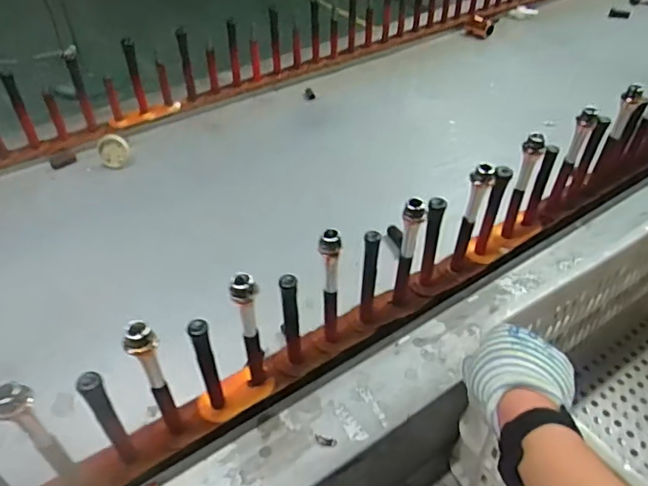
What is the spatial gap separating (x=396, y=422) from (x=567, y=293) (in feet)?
0.887

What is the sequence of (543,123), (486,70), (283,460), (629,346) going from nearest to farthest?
1. (283,460)
2. (629,346)
3. (543,123)
4. (486,70)

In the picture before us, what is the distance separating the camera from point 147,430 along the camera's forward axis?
56.2 centimetres

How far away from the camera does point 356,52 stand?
138.3cm

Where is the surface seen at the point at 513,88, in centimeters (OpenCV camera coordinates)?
(47.1, -38.4, 130.9)

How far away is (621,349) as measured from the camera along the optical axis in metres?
0.963

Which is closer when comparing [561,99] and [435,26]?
[561,99]

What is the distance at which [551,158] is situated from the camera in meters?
0.767

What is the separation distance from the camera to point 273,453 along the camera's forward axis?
0.582 meters

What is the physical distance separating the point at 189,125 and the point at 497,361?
81.7 cm

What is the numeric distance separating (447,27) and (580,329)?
105.9cm

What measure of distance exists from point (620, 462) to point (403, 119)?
85.0 cm

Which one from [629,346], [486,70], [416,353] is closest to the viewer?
[416,353]

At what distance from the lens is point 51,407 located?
61.6cm

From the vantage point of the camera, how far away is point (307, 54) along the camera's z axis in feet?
4.275

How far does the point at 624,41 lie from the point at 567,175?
1043 mm

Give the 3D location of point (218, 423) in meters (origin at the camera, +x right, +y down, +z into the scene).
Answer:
(-0.116, 0.199, 0.579)

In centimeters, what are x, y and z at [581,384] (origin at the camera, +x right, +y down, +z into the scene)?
(43.7, 23.9, 89.2)

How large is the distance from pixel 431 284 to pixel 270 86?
705mm

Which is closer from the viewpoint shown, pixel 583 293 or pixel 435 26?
pixel 583 293

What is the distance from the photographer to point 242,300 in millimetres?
499

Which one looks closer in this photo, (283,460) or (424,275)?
(283,460)

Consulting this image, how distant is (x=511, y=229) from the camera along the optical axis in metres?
0.812
